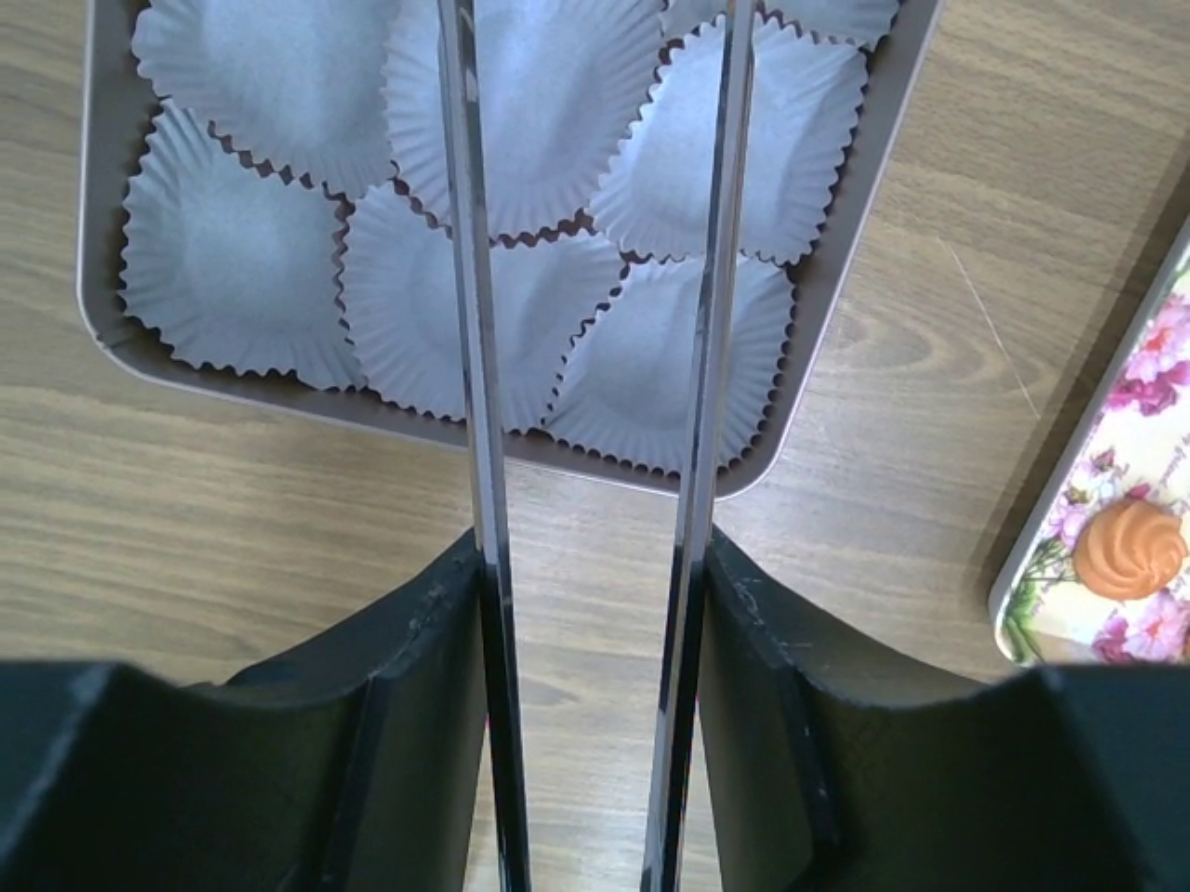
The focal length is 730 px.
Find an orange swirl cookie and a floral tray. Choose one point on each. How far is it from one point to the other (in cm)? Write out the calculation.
Orange swirl cookie: at (1129, 552), depth ≈ 27.5 cm
Floral tray: at (1129, 446), depth ≈ 27.4 cm
Gap in the image plane ≈ 4.1 cm
Depth gap = 27.5 − 27.4 = 0.1 cm
Total distance = √(gap in the image plane² + depth gap²) = √(4.1² + 0.1²) = 4.1 cm
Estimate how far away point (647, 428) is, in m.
0.244
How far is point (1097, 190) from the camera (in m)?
0.245
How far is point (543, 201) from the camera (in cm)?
20.2
